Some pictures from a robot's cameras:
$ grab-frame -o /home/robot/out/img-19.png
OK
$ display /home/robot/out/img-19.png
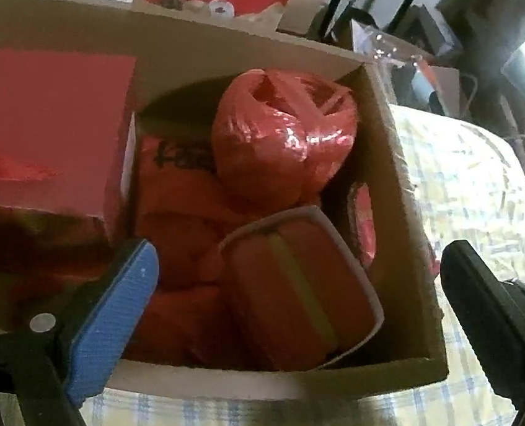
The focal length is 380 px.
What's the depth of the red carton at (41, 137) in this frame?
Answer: 17.5 cm.
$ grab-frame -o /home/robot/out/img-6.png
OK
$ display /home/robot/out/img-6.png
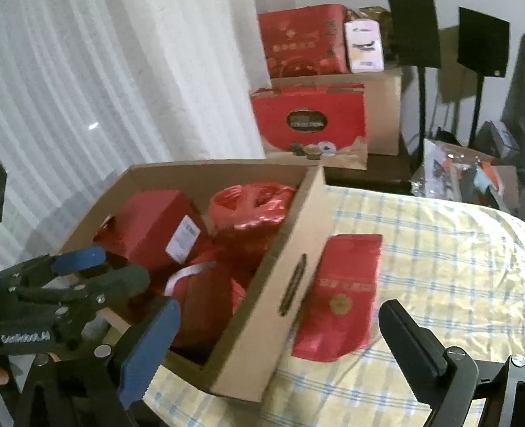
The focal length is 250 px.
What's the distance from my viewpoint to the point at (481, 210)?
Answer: About 28.2 cm from the camera.
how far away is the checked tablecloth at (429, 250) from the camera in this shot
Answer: Depth: 27.0 cm.
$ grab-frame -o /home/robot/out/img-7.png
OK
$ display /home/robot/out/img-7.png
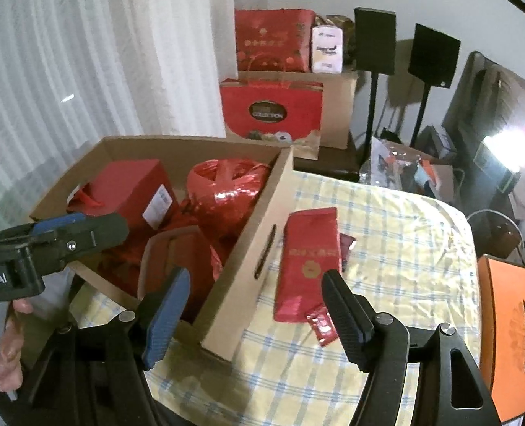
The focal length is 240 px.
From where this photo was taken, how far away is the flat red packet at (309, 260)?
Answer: Roughly 28.7 cm.
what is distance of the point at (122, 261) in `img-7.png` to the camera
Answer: That's 29.7 cm.
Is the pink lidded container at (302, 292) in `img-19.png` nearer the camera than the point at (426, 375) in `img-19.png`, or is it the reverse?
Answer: It's the point at (426, 375) in `img-19.png`.
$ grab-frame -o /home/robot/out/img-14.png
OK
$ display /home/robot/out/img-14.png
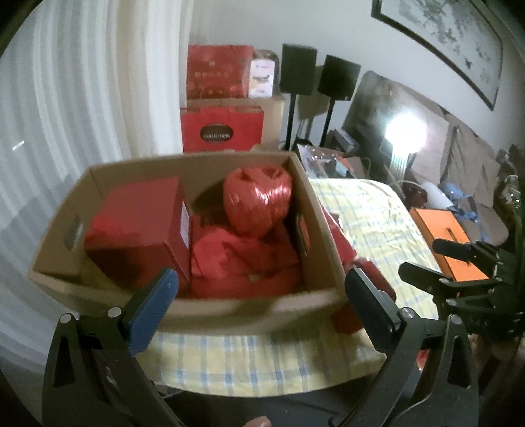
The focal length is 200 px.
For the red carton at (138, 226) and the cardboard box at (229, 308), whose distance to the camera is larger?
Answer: Looks like the red carton.
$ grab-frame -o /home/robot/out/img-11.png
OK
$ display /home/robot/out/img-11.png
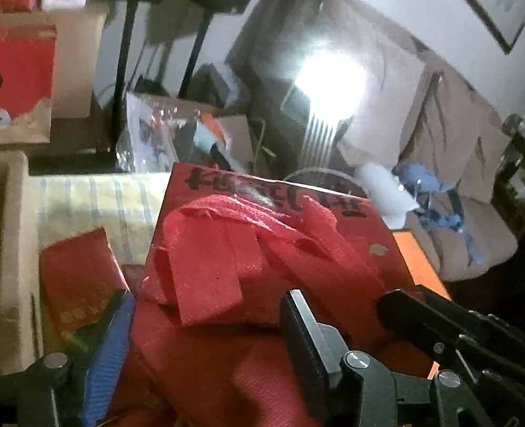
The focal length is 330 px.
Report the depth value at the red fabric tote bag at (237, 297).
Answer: 12.9 cm from the camera.
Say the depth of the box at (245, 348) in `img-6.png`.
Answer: Maybe 16.3 cm.
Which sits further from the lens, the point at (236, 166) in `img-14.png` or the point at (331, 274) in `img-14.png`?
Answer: That's the point at (236, 166) in `img-14.png`.
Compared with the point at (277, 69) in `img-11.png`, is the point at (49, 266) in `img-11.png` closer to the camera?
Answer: Yep.
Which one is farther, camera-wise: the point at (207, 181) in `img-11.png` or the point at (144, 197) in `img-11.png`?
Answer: The farther one is the point at (144, 197) in `img-11.png`.
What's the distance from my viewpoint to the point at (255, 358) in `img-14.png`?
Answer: It's 19.6 cm away.
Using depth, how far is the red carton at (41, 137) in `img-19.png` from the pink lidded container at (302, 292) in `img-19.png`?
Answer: Somewhere around 15.6 cm.
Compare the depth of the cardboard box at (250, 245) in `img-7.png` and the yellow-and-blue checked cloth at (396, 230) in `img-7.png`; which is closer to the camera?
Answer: The cardboard box, it seems.
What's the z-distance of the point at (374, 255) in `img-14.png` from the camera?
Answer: Looks like 32.4 cm.
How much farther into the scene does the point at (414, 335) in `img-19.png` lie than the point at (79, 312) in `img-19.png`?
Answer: Estimated 10.1 cm.
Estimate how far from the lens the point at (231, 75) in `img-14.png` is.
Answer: The point at (231, 75) in `img-14.png` sits about 58.3 cm away.
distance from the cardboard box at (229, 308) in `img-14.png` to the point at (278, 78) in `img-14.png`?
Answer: roughly 88.3 cm
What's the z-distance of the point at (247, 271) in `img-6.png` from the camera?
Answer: It's roughly 28.4 cm from the lens.
